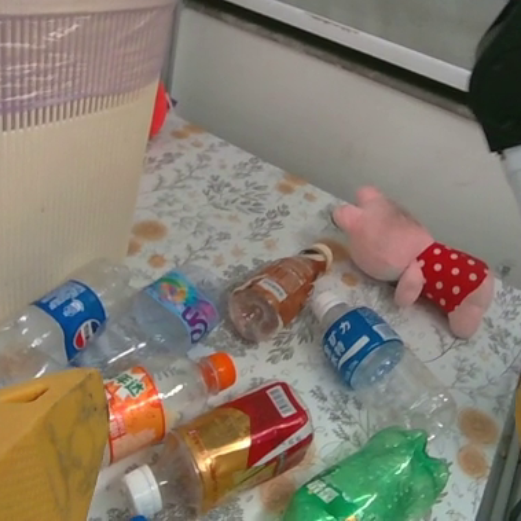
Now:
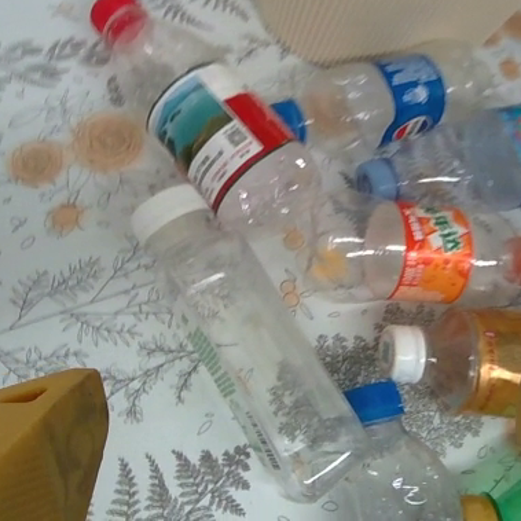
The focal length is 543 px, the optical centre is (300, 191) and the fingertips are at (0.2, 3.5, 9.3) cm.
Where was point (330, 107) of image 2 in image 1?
[8, 350]
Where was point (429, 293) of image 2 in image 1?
[140, 434]
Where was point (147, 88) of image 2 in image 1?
out of view
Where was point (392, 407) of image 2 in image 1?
out of view
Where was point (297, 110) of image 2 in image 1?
out of view
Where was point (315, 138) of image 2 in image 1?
[4, 378]
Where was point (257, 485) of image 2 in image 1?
out of view
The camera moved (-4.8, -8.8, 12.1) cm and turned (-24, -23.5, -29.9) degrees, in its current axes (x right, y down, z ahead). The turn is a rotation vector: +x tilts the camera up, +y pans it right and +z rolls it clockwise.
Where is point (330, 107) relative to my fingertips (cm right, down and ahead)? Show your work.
Same point in image 1: (8, 350)
Lens distortion: small
Without the rotation = (8, 350) rotated by (24, 23.5, 29.9) degrees = (268, 25)
Disparity in y = 25 - 107 = -82 px
Pixels from centre = 25 - 191 = -166 px
Depth = (focal length × move down - pixels from centre × move ahead) / disparity = (543 × (-8.8) - (-166) × 12.1) / (-82) = (-4778.4 - (-2008.6)) / (-82) = -2769.8 / (-82) = 33.8 cm
Right of the camera = (x - centre x) × depth / focal length = (330 - 300) × 33.8 / 543 = 1.9 cm
Down from the camera = (y - centre y) × depth / focal length = (107 - 191) × 33.8 / 543 = -5.2 cm
From the fingertips = (right, down, depth) - fingertips = (1.9, -5.2, 33.8) - (0.2, 3.5, 9.3) = (1.7, -8.7, 24.5) cm
Between the fingers? no
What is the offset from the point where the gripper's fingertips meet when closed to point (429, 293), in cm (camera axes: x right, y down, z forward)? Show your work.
Same point in image 1: (140, 434)
Lens distortion: small
Without the rotation = (140, 434) rotated by (24, 23.5, 29.9) degrees = (332, 150)
Disparity in y = 150 - 293 = -143 px
Pixels from centre = 150 - 191 = -41 px
Depth = (focal length × move down - pixels from centre × move ahead) / disparity = (543 × (-8.8) - (-41) × 12.1) / (-143) = (-4778.4 - (-496.1)) / (-143) = -4282.3 / (-143) = 29.9 cm
Right of the camera = (x - centre x) × depth / focal length = (429 - 300) × 29.9 / 543 = 7.1 cm
Down from the camera = (y - centre y) × depth / focal length = (293 - 191) × 29.9 / 543 = 5.6 cm
From the fingertips = (right, down, depth) - fingertips = (7.1, 5.6, 29.9) - (0.2, 3.5, 9.3) = (6.9, 2.1, 20.6) cm
Between the fingers? no
